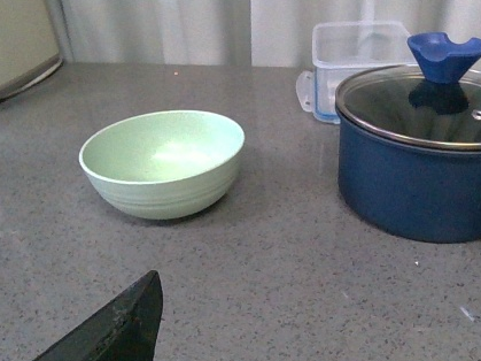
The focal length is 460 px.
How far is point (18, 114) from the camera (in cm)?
58.0
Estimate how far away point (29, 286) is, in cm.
31.4
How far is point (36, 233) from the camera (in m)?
0.367
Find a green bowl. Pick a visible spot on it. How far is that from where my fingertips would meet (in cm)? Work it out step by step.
Where the fingertips would meet: at (339, 284), depth: about 10.0 cm
Green bowl: at (163, 164), depth: about 42.9 cm
Ahead = object depth - fingertip depth = 42.9 - 10.0 = 32.9 cm
Right of the fingertips: about -13.9 cm
Down from the fingertips: about -3.8 cm
Total distance = sqrt(ahead^2 + right^2 + down^2) = sqrt(32.9^2 + (-13.9)^2 + (-3.8)^2) = 35.9 cm
